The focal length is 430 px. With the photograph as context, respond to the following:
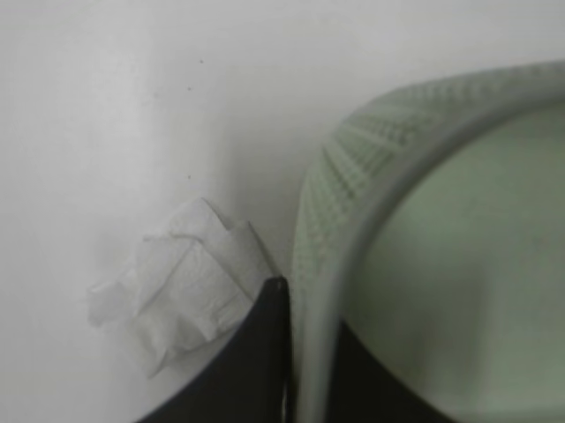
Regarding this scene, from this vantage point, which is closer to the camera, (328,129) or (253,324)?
(253,324)

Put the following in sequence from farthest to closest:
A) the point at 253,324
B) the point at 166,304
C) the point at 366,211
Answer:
the point at 166,304, the point at 366,211, the point at 253,324

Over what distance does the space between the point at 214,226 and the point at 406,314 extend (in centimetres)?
8.3

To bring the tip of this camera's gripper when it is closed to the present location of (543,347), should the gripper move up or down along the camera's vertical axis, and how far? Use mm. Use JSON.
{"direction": "down", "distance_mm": 26}

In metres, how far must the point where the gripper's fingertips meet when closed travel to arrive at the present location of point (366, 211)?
0.05

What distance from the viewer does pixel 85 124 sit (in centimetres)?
16.6

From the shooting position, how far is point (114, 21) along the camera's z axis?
16.1cm

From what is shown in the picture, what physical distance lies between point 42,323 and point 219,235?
0.260ft

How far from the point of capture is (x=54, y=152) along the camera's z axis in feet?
0.54

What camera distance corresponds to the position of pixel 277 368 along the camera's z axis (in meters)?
0.08

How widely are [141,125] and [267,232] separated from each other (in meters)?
0.07

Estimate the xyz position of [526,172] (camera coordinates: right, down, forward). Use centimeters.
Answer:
(8.8, -1.0, 15.9)

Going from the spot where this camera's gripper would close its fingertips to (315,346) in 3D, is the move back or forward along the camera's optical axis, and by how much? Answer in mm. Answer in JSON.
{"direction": "back", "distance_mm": 36}

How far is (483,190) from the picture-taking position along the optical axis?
15.9cm

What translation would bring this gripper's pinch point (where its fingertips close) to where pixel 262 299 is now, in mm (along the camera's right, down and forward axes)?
(-8, -9, -17)

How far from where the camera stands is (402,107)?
172 mm

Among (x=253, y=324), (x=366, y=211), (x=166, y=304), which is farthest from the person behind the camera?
(x=166, y=304)

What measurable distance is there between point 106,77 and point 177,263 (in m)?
0.08

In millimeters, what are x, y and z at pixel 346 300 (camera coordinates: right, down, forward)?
(22, 36, 156)

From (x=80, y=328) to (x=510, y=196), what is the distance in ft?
0.58

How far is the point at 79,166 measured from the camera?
6.63 inches

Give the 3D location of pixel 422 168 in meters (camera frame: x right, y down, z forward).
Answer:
(0.048, -0.011, 0.152)

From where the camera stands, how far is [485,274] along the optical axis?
0.17 m

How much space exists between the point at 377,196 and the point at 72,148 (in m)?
0.12

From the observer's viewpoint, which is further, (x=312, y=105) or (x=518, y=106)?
(x=312, y=105)

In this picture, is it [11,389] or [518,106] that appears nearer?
[518,106]

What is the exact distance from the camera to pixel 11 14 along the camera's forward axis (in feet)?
0.51
